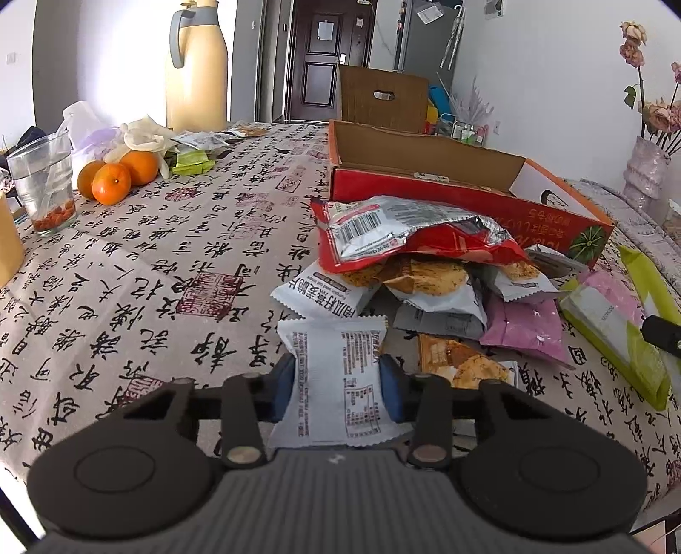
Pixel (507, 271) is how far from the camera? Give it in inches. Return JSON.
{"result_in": 8.0}
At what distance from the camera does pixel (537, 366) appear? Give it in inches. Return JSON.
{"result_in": 7.4}
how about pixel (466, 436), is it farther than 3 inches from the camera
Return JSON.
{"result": true}
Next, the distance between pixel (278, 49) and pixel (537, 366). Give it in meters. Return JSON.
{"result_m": 4.530}
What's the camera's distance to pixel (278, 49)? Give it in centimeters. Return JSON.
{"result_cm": 331.5}
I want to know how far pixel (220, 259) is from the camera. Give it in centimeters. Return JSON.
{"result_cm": 24.5}
